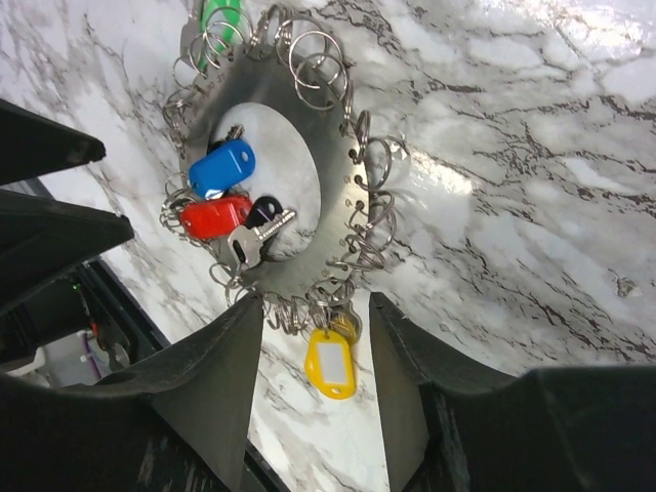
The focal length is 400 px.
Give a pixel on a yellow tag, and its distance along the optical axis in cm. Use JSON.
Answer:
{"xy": [330, 366], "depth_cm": 22.0}

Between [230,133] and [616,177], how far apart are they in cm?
18.3

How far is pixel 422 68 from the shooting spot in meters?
0.150

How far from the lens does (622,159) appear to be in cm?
12.1

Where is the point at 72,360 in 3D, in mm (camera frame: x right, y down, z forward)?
(-386, 168, 595)

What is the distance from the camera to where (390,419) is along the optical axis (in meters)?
0.102

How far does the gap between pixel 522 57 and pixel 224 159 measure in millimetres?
155

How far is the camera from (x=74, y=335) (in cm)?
55.4

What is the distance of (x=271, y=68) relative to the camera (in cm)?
19.1

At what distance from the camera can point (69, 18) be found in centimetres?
30.7

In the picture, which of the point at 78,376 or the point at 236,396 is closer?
the point at 236,396

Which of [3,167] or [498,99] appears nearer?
[498,99]

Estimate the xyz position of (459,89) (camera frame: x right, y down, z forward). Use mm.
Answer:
(47, -57, 144)

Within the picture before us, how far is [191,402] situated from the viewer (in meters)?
0.074

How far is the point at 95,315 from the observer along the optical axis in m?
0.447

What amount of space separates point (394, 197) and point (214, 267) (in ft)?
0.523

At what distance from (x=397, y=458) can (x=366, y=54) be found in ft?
0.477

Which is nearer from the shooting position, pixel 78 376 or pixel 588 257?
pixel 588 257
